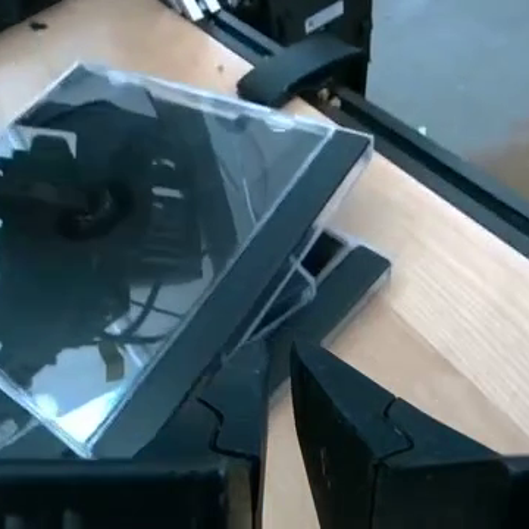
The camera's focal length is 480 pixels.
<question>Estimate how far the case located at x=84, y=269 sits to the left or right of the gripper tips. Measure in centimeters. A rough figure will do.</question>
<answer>6cm left</answer>
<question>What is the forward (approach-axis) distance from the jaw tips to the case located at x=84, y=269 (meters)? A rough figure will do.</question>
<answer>about 0.05m</answer>
